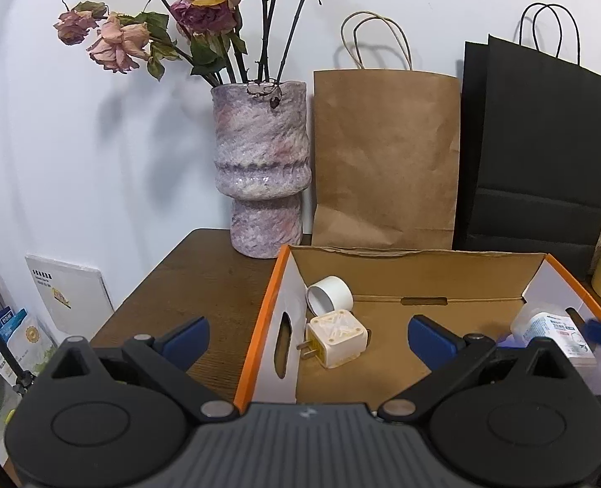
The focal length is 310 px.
depth reading for the spot at pixel (195, 123) (m)	0.484
the spot at pixel (233, 395) or the spot at pixel (217, 217) nearer camera	spot at pixel (233, 395)
the spot at pixel (288, 324) depth from viewpoint (m)	0.271
the spot at pixel (167, 69) distance to camera (m)	0.446
measured depth of the spot at pixel (494, 20) (m)	0.313
the spot at pixel (411, 8) depth (m)	0.339
distance the spot at pixel (167, 69) to the spot at pixel (233, 395) (m)	0.511
